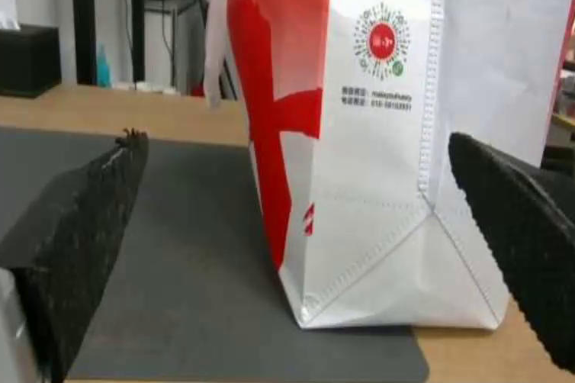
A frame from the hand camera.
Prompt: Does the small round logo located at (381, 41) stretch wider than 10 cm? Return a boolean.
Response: False

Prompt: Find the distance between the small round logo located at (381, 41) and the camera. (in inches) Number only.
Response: 11.7

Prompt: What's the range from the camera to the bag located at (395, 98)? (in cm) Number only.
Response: 30.3

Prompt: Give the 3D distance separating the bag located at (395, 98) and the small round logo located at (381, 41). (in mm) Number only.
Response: 37

